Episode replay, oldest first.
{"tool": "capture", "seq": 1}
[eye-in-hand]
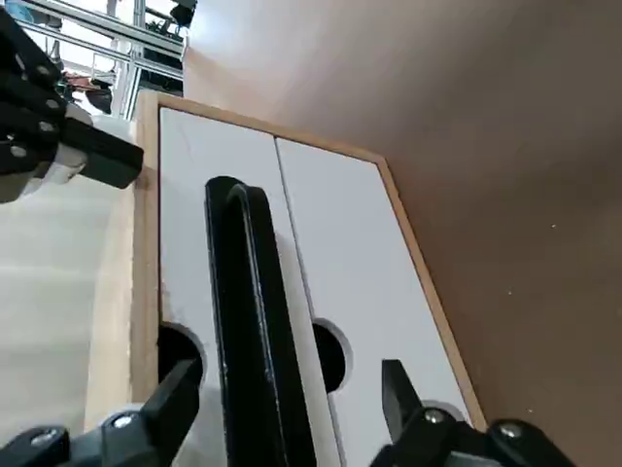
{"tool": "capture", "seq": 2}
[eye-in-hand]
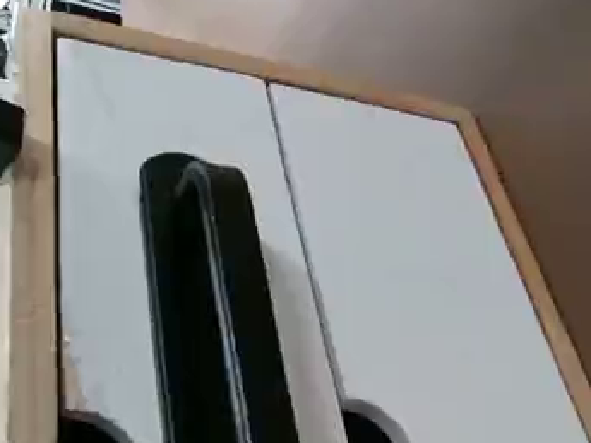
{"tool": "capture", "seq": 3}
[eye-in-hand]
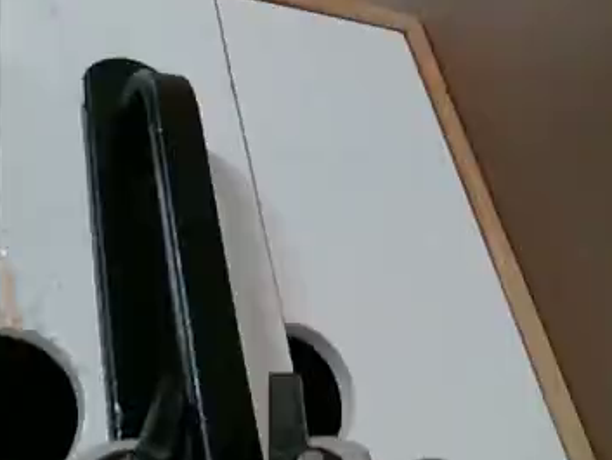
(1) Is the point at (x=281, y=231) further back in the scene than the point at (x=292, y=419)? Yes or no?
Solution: yes
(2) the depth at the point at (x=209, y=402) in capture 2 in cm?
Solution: ~17.1 cm
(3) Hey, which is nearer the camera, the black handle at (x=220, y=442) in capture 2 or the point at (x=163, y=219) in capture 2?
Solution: the black handle at (x=220, y=442) in capture 2
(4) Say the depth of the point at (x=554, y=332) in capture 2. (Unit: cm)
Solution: ~26.1 cm
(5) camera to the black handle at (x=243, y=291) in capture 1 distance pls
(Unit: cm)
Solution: ~18.5 cm
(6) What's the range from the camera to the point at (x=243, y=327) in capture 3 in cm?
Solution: ~19.8 cm
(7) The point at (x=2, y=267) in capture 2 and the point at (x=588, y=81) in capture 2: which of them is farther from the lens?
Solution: the point at (x=588, y=81) in capture 2
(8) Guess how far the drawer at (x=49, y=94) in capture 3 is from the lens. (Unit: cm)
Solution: ~20.7 cm
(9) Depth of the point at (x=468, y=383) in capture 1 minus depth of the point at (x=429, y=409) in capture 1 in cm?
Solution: ~14.6 cm
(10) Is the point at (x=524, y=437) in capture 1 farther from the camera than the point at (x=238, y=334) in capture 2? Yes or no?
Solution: no
